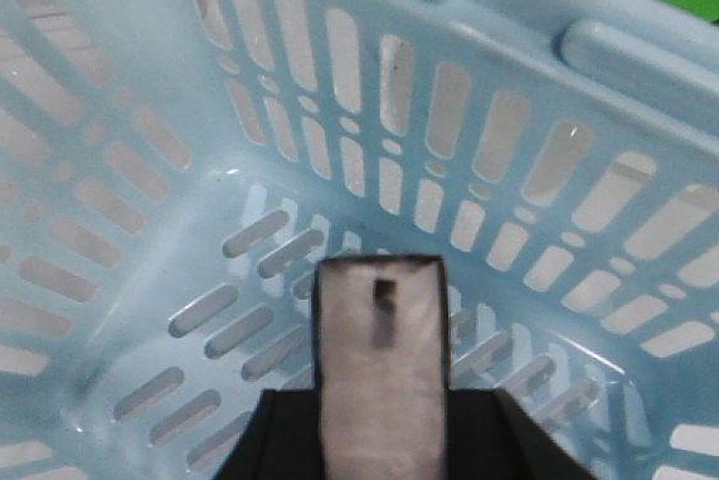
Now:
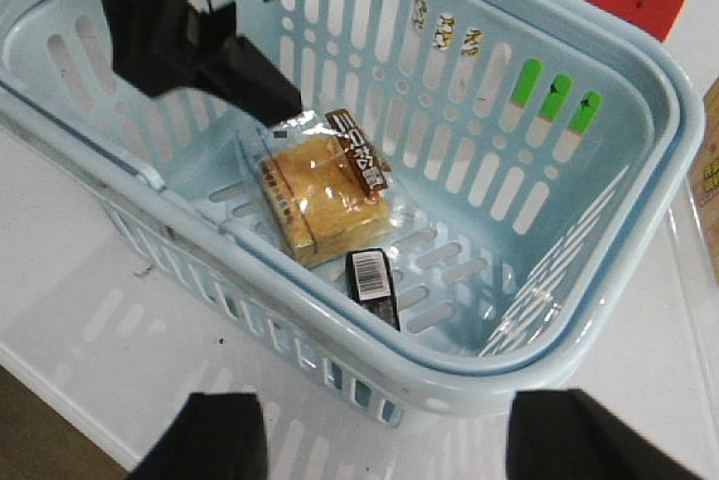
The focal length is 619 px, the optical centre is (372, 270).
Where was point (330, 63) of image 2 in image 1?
[311, 122]
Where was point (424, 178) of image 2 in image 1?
[487, 266]
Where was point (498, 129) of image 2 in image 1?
[621, 251]
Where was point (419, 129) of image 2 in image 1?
[474, 218]
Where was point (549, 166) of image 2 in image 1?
out of view
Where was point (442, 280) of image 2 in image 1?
hidden
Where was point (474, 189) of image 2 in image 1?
[572, 296]
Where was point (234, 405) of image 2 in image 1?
on the gripper
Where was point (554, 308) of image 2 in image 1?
out of view
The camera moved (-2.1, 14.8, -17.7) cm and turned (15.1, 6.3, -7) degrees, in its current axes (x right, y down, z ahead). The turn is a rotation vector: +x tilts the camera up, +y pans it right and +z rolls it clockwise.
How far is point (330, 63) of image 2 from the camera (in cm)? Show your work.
In image 1: (311, 122)
Lens distortion: small
With the camera's turn undone = (311, 122) rotated by (-15.1, -6.3, 7) degrees = (252, 276)
Disparity in y = 276 - 63 = 213 px
Pixels from centre = 276 - 270 = 6 px
Depth = (focal length × move down - pixels from centre × move ahead) / disparity = (619 × 14.8 - 6 × (-17.7)) / 213 = (9161.2 - (-106.2)) / 213 = 9267.4 / 213 = 43.5 cm
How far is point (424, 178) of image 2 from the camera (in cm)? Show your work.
In image 1: (487, 266)
Lens distortion: small
With the camera's turn undone = (487, 266) rotated by (-15.1, -6.3, 7) degrees = (410, 442)
Disparity in y = 442 - 178 = 264 px
Pixels from centre = 442 - 270 = 172 px
Depth = (focal length × move down - pixels from centre × move ahead) / disparity = (619 × 14.8 - 172 × (-17.7)) / 264 = (9161.2 - (-3044.4)) / 264 = 12205.6 / 264 = 46.2 cm
